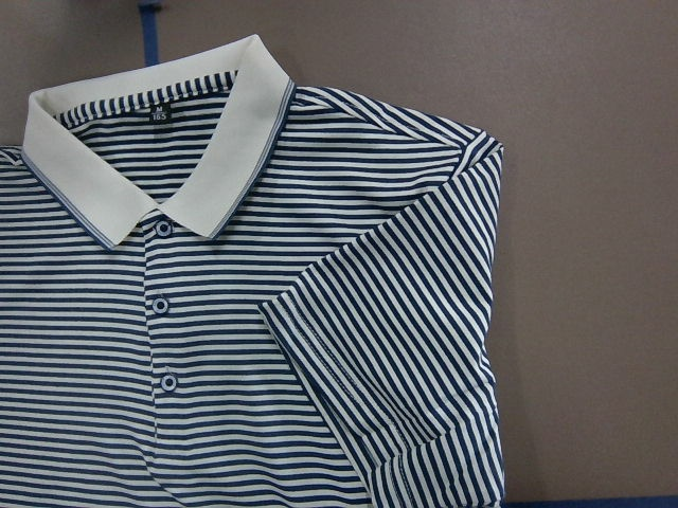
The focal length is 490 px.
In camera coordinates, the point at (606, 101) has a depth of 28.8 cm.
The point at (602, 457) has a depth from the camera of 27.8 cm.
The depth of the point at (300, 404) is 30.1 cm.
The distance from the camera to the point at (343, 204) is 30.6 cm.
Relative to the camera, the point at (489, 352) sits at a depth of 29.2 cm.
